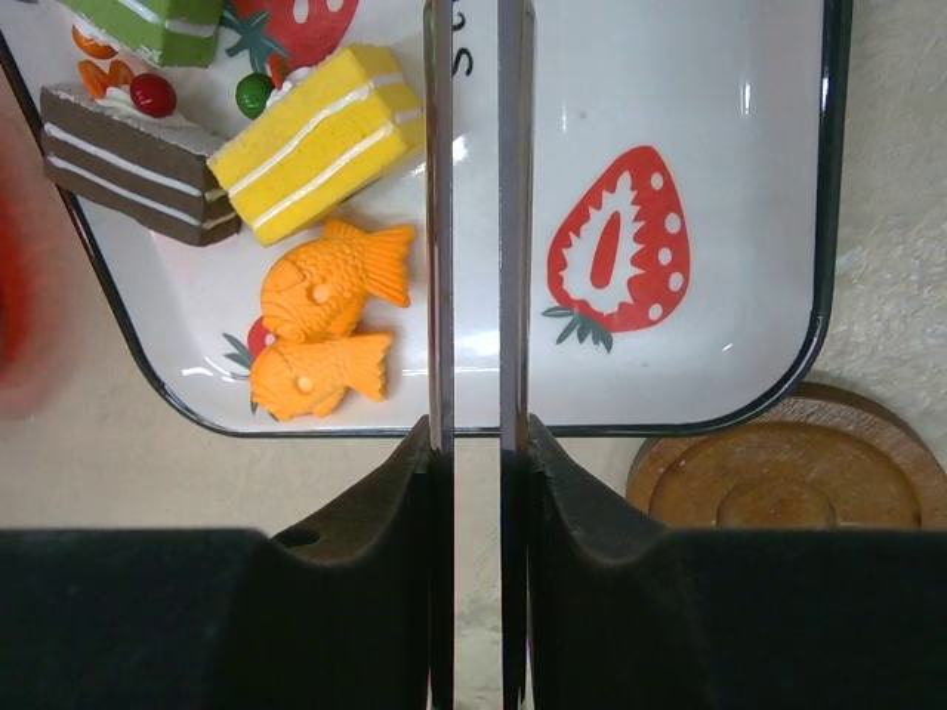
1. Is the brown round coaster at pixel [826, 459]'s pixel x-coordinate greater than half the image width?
Yes.
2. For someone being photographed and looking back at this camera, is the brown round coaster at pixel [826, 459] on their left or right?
Left.
